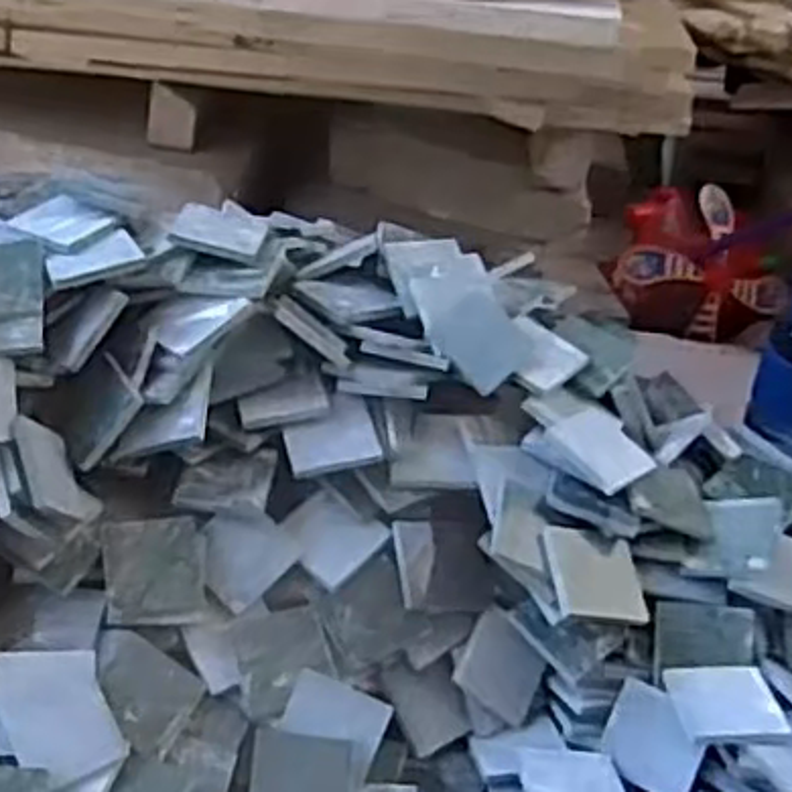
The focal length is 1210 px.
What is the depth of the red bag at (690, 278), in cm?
137.6
